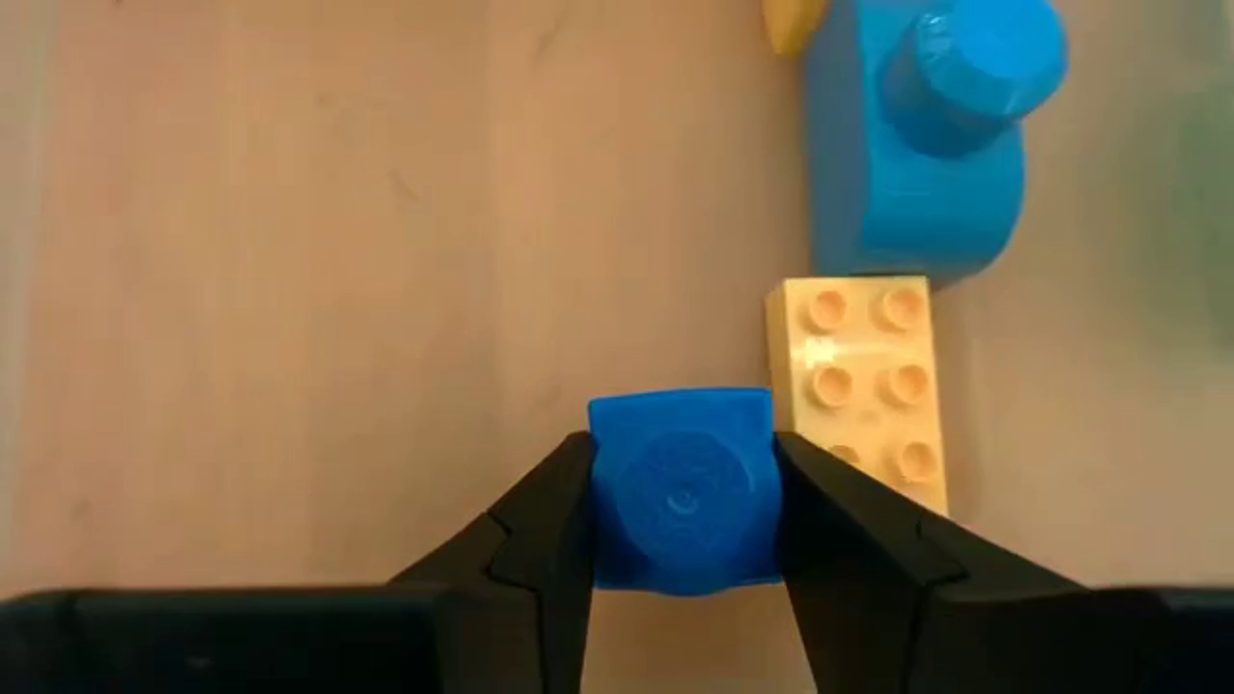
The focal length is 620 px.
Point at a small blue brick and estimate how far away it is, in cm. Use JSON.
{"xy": [679, 511], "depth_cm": 8.3}
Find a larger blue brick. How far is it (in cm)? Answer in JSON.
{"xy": [932, 133], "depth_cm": 12.0}
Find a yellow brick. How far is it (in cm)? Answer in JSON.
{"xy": [860, 386], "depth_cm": 13.7}
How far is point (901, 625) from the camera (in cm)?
6.2
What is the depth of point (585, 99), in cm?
16.8
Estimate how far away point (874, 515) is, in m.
0.072
